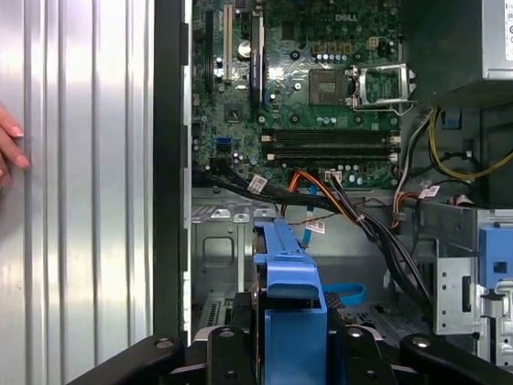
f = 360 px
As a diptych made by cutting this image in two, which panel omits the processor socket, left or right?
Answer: left
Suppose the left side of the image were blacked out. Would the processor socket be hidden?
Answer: no
